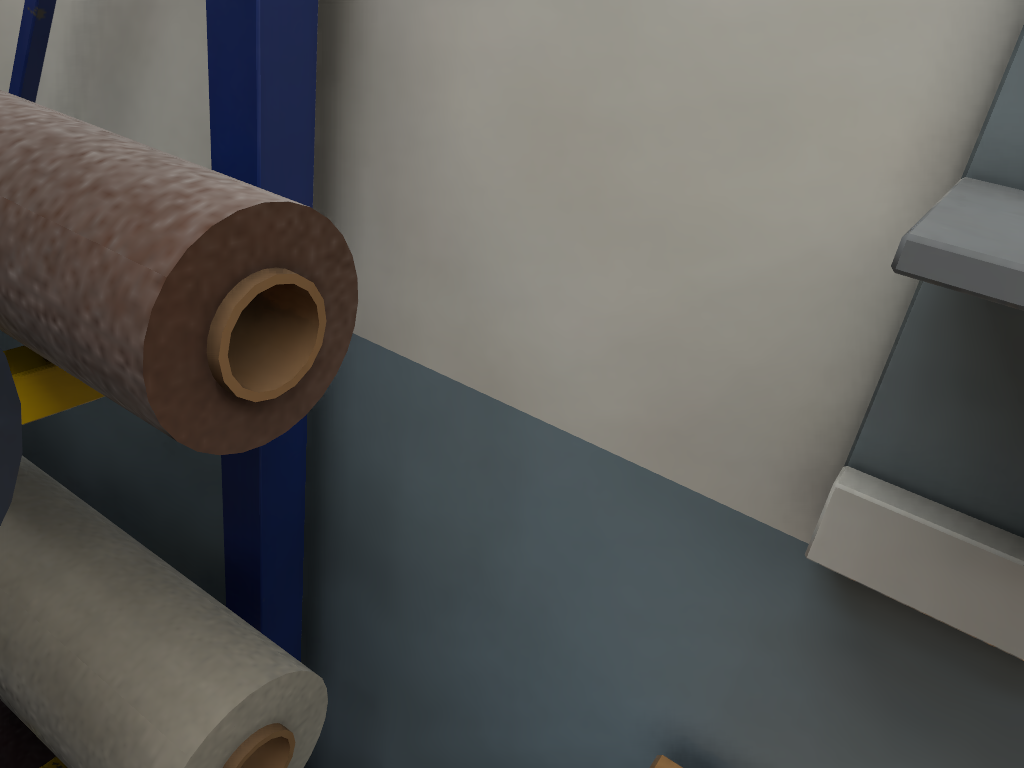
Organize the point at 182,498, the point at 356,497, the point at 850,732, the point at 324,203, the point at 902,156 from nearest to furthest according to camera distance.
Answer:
the point at 902,156 → the point at 850,732 → the point at 324,203 → the point at 356,497 → the point at 182,498

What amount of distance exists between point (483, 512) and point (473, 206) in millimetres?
281

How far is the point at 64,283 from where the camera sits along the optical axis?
430 mm

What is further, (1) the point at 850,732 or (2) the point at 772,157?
(1) the point at 850,732

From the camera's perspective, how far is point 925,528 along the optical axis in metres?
0.461

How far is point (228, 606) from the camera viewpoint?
0.877 metres

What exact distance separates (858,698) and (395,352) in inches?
18.50

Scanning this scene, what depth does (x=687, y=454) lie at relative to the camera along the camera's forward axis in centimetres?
59.2

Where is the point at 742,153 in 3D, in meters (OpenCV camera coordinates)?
(0.146, -0.146, 0.500)

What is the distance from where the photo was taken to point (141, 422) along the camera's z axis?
1.037 metres

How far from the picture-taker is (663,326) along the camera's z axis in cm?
57.0

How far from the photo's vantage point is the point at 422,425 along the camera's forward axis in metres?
0.742

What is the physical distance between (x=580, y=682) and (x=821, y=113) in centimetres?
52.5

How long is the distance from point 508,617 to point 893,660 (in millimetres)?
342

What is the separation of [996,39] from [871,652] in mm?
398

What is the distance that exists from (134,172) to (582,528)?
0.429 m

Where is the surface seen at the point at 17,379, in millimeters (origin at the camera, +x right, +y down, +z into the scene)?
(-334, -3, 534)

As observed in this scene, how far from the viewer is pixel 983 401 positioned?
0.450m

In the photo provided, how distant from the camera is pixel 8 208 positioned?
0.459 metres

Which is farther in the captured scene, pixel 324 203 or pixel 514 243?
pixel 324 203

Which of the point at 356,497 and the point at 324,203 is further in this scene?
the point at 356,497

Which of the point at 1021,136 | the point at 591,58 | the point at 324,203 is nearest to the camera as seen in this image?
the point at 1021,136

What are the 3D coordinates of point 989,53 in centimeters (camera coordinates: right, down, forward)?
(25.0, -17.3, 41.4)
